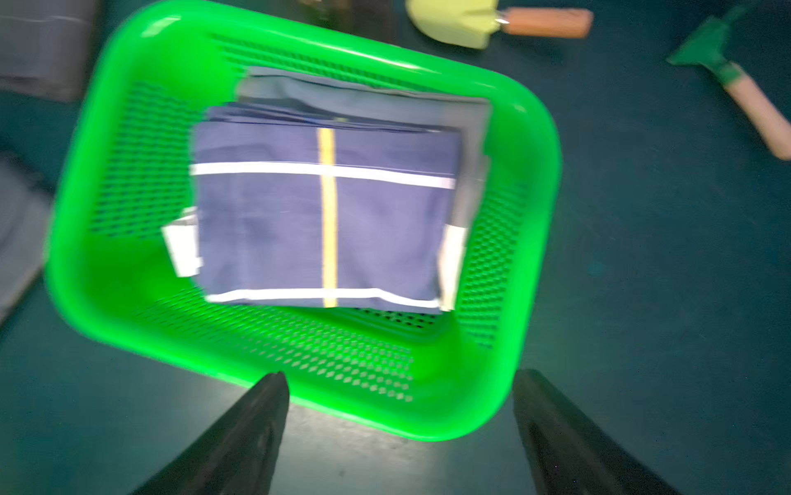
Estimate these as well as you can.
In the camera picture, the vertical way to aim at the yellow shovel at pixel column 453, row 19 is up.
To aim the arm at the navy folded pillowcase at pixel column 326, row 215, jog it 0.059 metres to the left and 0.001 metres up.
Relative to the jaws, the side-to-side position of the yellow shovel at pixel column 453, row 19 is 0.066 metres to the right.
